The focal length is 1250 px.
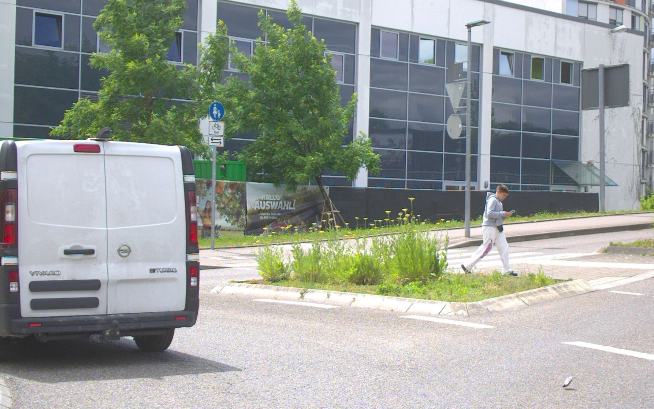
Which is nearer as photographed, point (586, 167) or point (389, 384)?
point (389, 384)

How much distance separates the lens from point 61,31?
128 ft

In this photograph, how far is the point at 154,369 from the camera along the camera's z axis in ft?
35.5

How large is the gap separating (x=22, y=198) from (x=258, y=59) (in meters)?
28.7

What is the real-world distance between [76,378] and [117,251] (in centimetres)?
110

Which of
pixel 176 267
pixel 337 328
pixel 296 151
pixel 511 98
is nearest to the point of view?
pixel 176 267

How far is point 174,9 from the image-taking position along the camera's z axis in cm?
3353

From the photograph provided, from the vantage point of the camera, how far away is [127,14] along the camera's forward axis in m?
32.4

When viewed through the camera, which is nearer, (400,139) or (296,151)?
(296,151)

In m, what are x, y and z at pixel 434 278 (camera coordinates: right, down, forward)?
(1.56, 1.07, 18.21)

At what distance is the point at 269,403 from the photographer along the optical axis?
9.01 m

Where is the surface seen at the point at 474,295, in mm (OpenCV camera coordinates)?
(1937, 1188, 16490)

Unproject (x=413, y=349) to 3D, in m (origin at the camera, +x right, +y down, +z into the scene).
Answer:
(0.85, 1.41, 12.33)

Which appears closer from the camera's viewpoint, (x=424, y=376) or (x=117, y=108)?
(x=424, y=376)

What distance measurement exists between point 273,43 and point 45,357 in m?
26.6

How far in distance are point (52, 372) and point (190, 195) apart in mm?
1877

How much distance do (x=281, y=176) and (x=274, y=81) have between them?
2.82 m

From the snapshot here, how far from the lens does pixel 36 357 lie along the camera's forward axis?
11436mm

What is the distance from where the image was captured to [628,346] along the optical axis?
12783 millimetres

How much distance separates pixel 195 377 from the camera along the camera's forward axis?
10.2 meters

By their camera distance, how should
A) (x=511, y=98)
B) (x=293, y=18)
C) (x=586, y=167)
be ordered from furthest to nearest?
(x=586, y=167) → (x=511, y=98) → (x=293, y=18)

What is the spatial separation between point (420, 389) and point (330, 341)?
10.7 ft

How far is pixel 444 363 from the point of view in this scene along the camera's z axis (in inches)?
449
